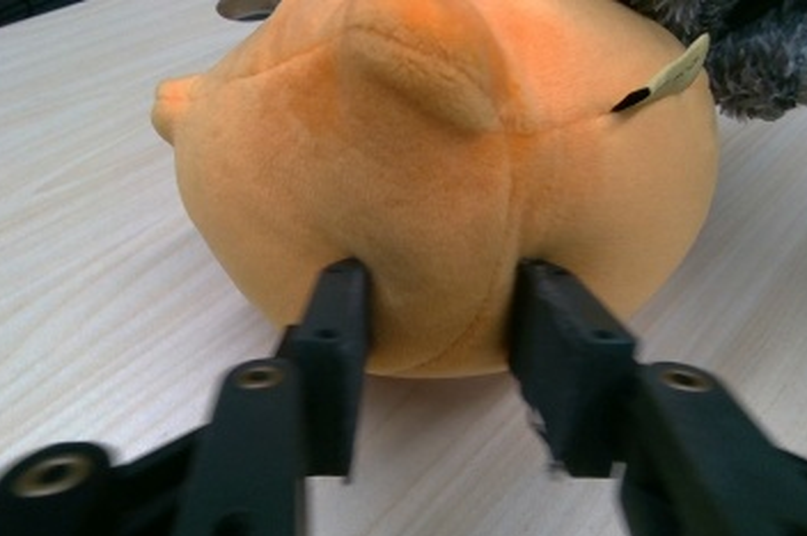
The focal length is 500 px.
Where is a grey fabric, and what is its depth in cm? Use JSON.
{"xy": [794, 46], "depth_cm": 11.1}
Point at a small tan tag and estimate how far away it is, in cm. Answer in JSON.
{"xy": [675, 76], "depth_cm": 9.2}
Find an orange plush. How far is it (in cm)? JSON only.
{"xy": [400, 136], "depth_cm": 8.5}
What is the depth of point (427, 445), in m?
0.150
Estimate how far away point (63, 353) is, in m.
0.168
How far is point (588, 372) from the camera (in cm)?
7.3
